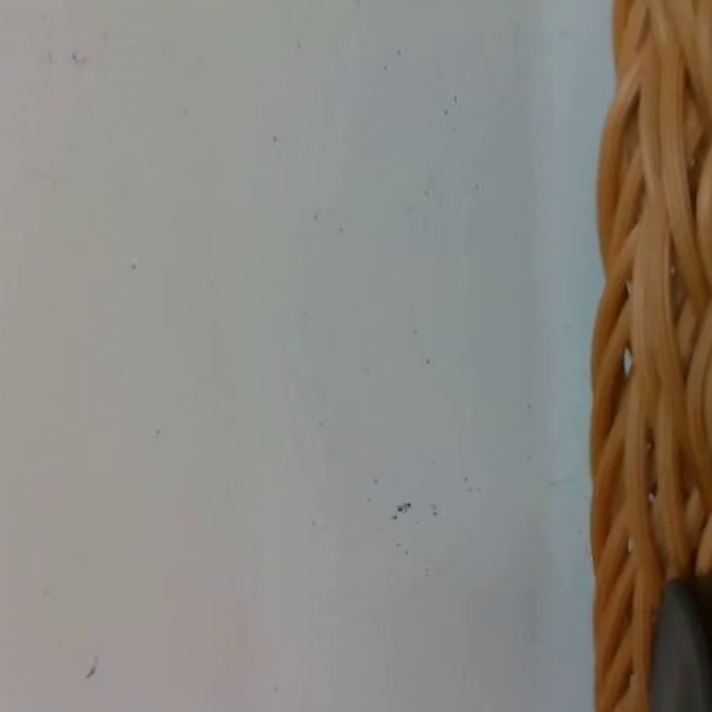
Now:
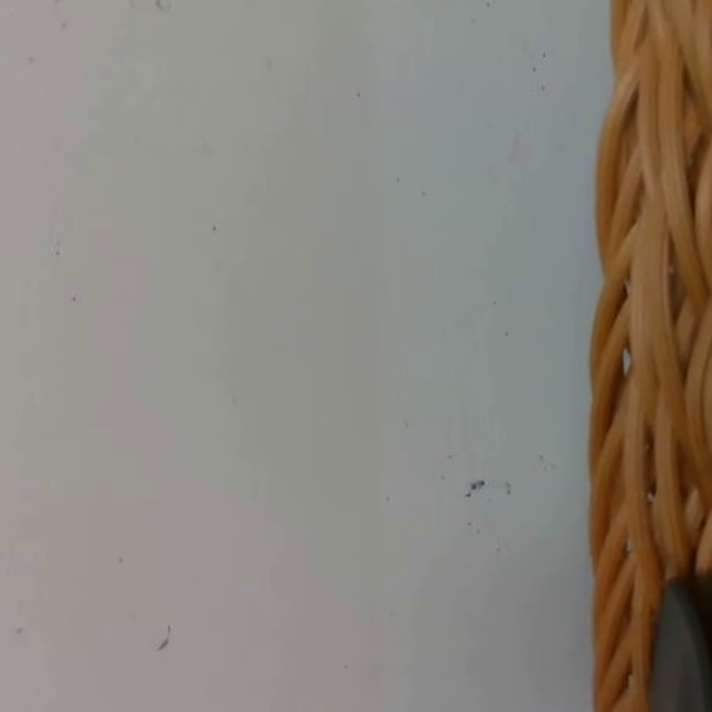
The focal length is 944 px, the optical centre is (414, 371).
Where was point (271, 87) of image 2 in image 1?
[190, 127]
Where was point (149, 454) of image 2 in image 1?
[73, 485]
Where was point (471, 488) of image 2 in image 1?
[398, 511]
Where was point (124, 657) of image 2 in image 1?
[51, 686]
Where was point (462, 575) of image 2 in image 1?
[392, 596]
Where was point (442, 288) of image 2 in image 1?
[365, 317]
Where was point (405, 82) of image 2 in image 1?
[323, 121]
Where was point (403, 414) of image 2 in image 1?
[329, 440]
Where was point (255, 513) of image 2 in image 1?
[182, 540]
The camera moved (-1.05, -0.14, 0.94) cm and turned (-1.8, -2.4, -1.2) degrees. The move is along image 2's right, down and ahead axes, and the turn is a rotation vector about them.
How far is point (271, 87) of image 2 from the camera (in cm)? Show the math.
Same point in image 1: (190, 127)
Lens distortion: small
With the camera's turn undone = (190, 127) rotated by (1.8, 2.4, 1.2) degrees = (235, 93)
Shift in x = 235 − 271 = -36 px
Pixels from centre = 235 − 414 = -179 px
Depth = (focal length × move right − pixels from centre × move ahead) ÷ shift = (944 × (-1.05) − (-179) × 0.94) ÷ (-36) = (-991.2 − (-168.26)) ÷ (-36) = -822.94 ÷ (-36) = 22.9 cm
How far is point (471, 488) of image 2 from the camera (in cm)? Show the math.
Same point in image 1: (398, 511)
Lens distortion: small
With the camera's turn undone = (398, 511) rotated by (1.8, 2.4, 1.2) degrees = (435, 481)
Shift in x = 435 − 471 = -36 px
Pixels from centre = 435 − 414 = 21 px
Depth = (focal length × move right − pixels from centre × move ahead) ÷ shift = (944 × (-1.05) − 21 × 0.94) ÷ (-36) = (-991.2 − 19.74) ÷ (-36) = -1010.94 ÷ (-36) = 28.1 cm
